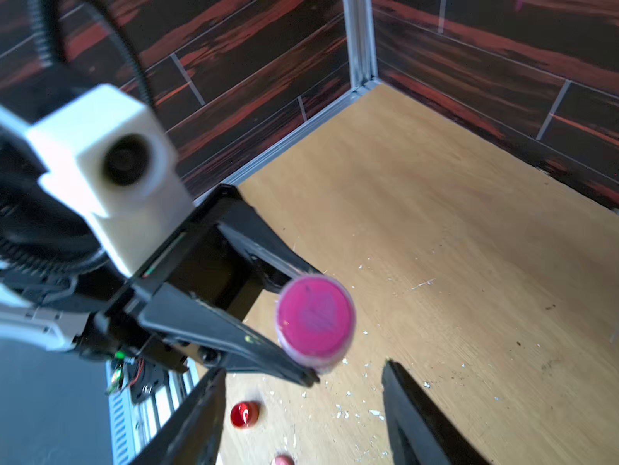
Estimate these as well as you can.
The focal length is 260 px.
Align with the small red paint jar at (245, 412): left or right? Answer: It's left for the small red paint jar at (245, 412).
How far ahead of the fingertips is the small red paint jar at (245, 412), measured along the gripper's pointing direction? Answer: Looks like 17.8 cm.
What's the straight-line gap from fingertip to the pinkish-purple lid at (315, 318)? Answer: The fingertips are 2.0 cm from the pinkish-purple lid at (315, 318).
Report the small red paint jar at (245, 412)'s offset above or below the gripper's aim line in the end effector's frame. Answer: The gripper's vertical error to the small red paint jar at (245, 412), expressed in its own frame, is 32.4 cm down.
